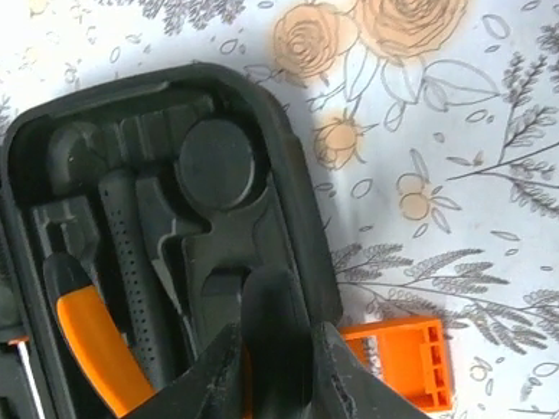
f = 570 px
sensor-to-open black tool case at x=216, y=170 distance - 221 millimeters.
the spot at pixel x=280, y=20 distance to camera - 221 millimeters.
far object the spot at pixel x=311, y=267 vs the spot at pixel x=166, y=161 - The spot at pixel x=166, y=161.
estimated depth of the orange block at x=399, y=363 - 213 millimeters.
the floral table at x=536, y=128 z distance from camera - 187 millimeters.
closer to viewer the spot at pixel x=356, y=208 vs the spot at pixel x=496, y=59 - The spot at pixel x=496, y=59.
Euclidean distance the floral table at x=536, y=128 to the spot at pixel x=280, y=20 - 101 millimeters.
the spot at pixel x=49, y=232 depth estimate - 260 millimeters.
